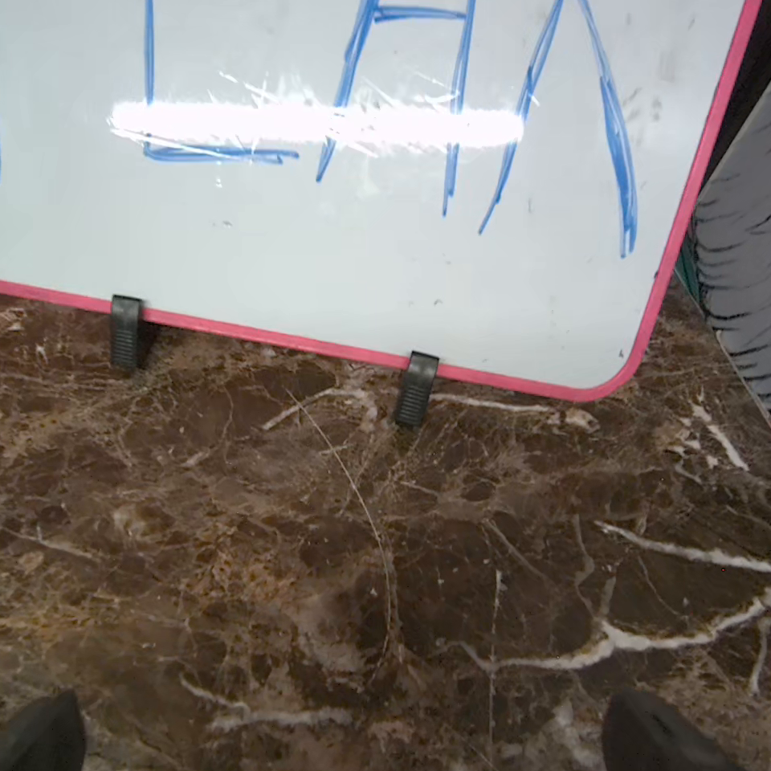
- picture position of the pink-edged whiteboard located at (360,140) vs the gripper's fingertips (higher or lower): Higher.
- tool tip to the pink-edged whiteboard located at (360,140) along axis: 182 mm.
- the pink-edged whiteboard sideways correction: Right: 8 mm.
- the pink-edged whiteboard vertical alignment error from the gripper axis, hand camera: Up: 83 mm.
